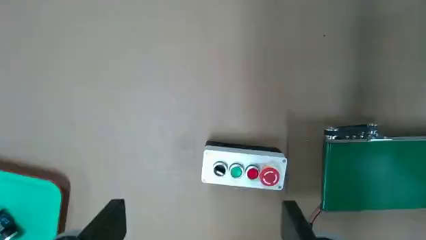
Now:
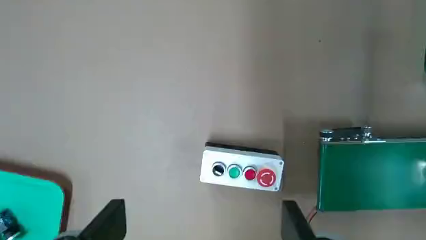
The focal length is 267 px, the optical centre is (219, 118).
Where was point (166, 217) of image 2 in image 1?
[167, 217]
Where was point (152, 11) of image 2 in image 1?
[150, 5]
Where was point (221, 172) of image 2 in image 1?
[223, 172]
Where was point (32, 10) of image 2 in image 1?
[27, 5]
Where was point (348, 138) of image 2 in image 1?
[354, 136]
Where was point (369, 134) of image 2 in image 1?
[375, 132]
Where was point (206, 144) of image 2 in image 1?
[207, 143]
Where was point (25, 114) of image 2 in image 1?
[21, 113]
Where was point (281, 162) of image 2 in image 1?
[285, 160]
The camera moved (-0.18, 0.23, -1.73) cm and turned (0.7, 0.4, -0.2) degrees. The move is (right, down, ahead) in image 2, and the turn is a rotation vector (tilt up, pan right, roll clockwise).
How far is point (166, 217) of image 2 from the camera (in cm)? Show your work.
Match in image 1: (167, 217)
Lens distortion: small
With the camera's turn undone = (167, 217) rotated by (-0.7, -0.4, 0.2) degrees = (164, 221)
Disparity in y = 221 - 217 = 4 px, too small to triangulate
Depth by eye ≈ 64.7 cm
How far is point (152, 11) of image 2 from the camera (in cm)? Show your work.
Match in image 1: (150, 5)
Lens distortion: small
With the camera's turn undone = (150, 5) rotated by (-0.7, -0.4, 0.2) degrees = (149, 8)
Disparity in x = 149 - 152 = -3 px, too small to triangulate
Depth by eye ≈ 56.6 cm
